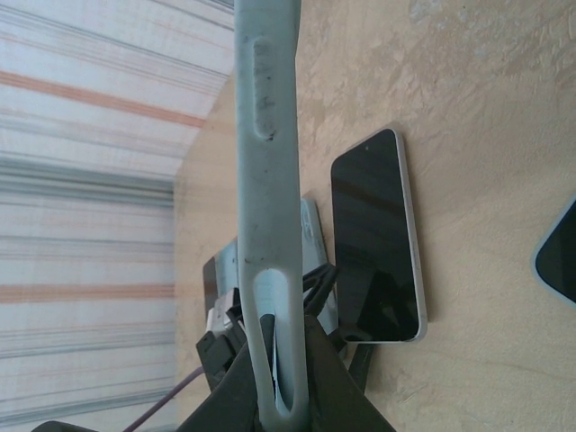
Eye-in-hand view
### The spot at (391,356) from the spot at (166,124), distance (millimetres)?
Looks like 616 millimetres.

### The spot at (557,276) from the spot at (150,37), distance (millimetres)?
Looks like 555 millimetres.

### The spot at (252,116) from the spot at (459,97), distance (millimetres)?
Looks like 195 millimetres.

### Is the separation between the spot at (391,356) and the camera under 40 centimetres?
yep

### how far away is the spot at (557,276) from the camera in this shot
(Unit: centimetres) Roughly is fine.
Looks like 15 centimetres.

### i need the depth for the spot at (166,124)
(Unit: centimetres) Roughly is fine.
Its depth is about 70 centimetres.

